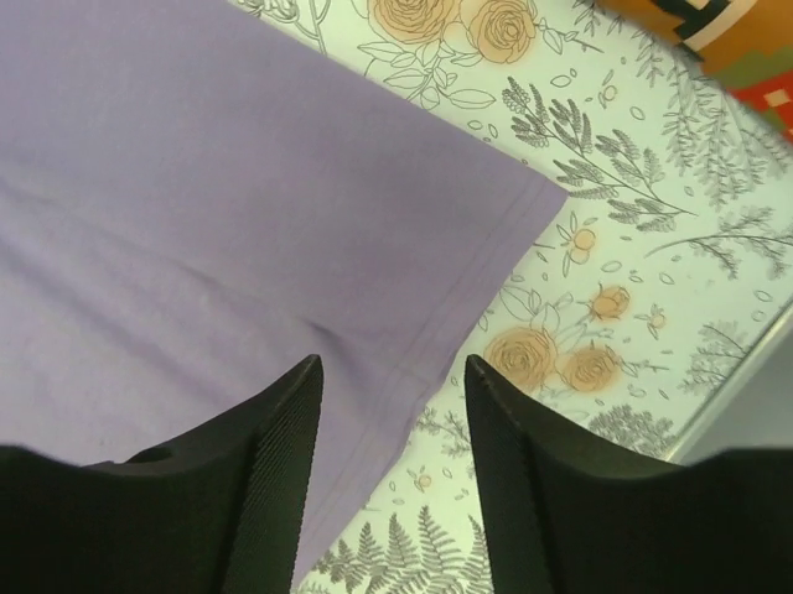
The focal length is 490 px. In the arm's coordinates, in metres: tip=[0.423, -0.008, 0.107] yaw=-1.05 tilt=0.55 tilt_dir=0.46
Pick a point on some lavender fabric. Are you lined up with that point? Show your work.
Lavender fabric: pixel (227, 209)
Going straight down, the gripper lands at: (387, 276)
Gap right in the picture ≈ -0.075 m
Gap up in the picture ≈ 0.034 m
Picture right, in the arm's axes = (cos(yaw), sin(yaw)) = (cos(-1.05), sin(-1.05)) = (0.498, -0.867)
Picture up, in the arm's axes = (-sin(yaw), cos(yaw)) = (0.867, 0.498)
Move = gap right · picture right + gap up · picture up = -0.075 · (0.498, -0.867) + 0.034 · (0.867, 0.498) = (-0.008, 0.082) m
Target = tip + move = (0.423, -0.008) + (-0.008, 0.082) = (0.415, 0.074) m
Length of the move = √((-0.008)² + 0.082²) = 0.082 m
Lined up (within 0.02 m)? 0.082 ≥ 0.02, so no
